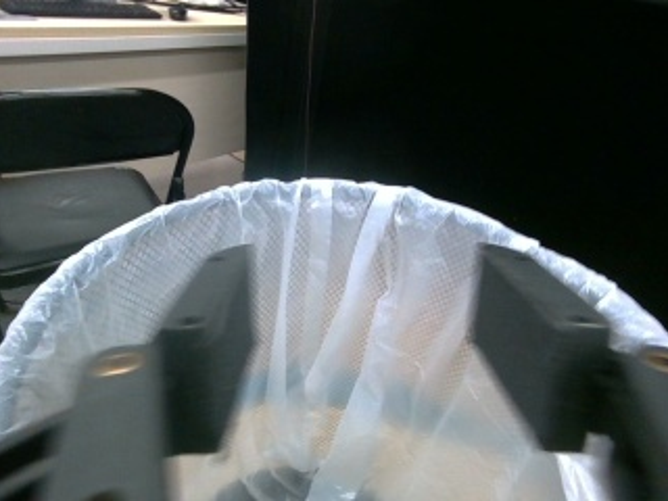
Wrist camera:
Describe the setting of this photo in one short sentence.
It looks like an office, with furniture standing on the floor.
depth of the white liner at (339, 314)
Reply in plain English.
Around 10.5 inches.
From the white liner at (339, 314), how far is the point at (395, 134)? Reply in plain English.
Straight line: 38.9 inches.
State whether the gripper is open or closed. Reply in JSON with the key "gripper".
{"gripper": "open"}
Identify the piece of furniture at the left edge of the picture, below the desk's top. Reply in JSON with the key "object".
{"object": "black folding chair"}
